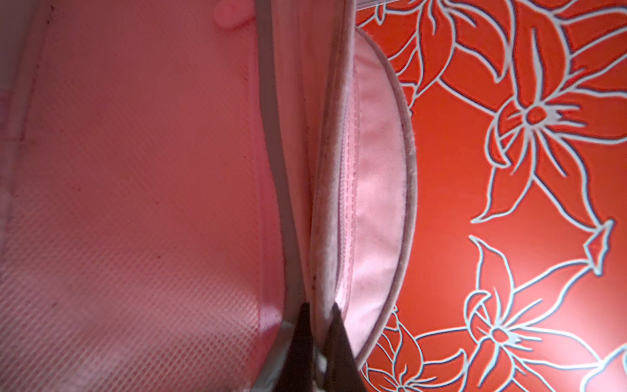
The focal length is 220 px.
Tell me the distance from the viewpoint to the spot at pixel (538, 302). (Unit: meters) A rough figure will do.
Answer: 0.41
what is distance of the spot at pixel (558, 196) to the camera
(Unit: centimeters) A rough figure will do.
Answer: 38
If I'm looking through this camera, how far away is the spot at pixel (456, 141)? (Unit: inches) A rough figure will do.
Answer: 17
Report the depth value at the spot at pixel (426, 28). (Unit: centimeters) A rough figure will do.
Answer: 43
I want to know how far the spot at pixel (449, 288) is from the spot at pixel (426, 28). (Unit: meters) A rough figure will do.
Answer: 0.50
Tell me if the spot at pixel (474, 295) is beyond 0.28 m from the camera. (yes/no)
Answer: Yes
